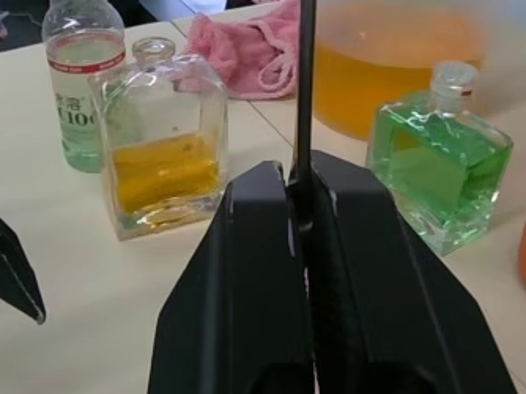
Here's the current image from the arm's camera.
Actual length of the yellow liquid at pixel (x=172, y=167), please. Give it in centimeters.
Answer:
7.3
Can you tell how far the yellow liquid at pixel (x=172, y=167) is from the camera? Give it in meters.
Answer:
0.451
